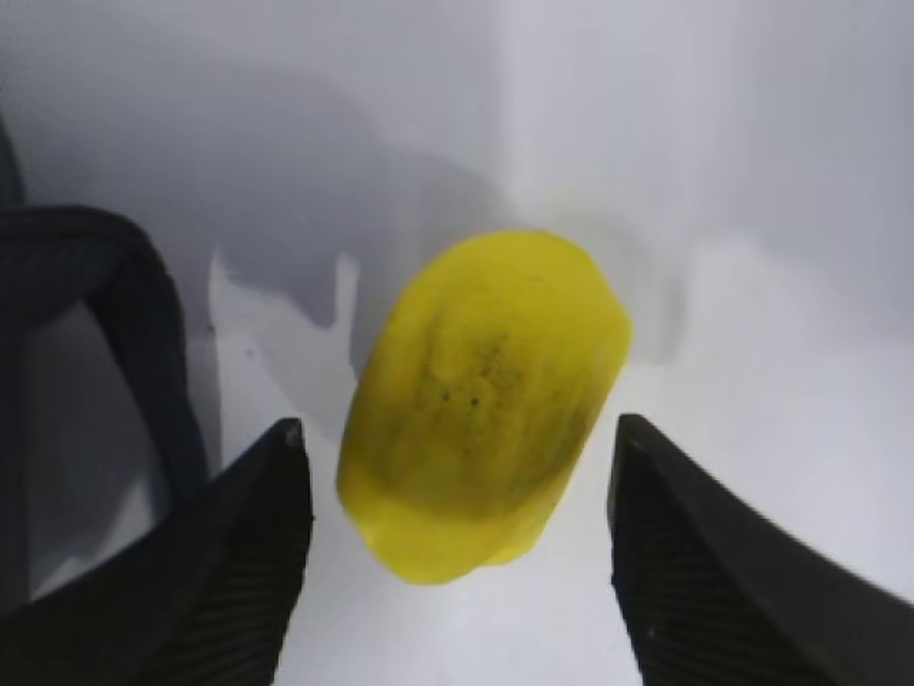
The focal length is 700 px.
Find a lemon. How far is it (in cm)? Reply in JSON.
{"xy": [487, 409], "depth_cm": 11.1}
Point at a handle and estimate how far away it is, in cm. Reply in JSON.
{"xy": [137, 300], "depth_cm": 15.9}
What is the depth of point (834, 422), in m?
0.143
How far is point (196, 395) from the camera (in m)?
0.177
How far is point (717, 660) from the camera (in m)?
0.075
